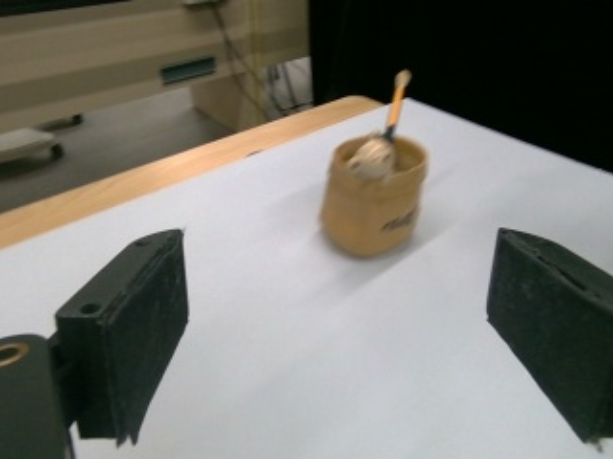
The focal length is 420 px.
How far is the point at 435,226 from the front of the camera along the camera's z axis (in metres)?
0.383

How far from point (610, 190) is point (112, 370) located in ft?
1.650

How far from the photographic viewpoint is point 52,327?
287 mm

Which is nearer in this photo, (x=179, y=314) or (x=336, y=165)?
(x=179, y=314)

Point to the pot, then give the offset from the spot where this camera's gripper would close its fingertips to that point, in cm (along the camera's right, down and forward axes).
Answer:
[372,199], offset (4.2, -3.0, 19.8)

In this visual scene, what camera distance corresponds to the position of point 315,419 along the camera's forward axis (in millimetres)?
239

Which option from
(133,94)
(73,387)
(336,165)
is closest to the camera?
(73,387)

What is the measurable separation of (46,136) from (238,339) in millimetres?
1757

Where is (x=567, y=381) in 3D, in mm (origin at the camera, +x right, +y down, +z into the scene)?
(47, 28, 76)

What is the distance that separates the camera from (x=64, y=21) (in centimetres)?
116.1

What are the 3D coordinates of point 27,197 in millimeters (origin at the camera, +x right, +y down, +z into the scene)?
(-1018, -115, 1482)

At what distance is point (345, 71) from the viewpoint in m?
1.448

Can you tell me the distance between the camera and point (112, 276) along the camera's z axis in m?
0.075

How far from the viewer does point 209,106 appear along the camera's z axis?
200.2cm

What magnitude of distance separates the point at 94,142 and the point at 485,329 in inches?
75.85

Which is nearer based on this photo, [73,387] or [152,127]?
[73,387]

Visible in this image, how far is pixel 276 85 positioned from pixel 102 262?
63.83 inches

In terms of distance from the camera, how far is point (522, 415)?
24.2 cm
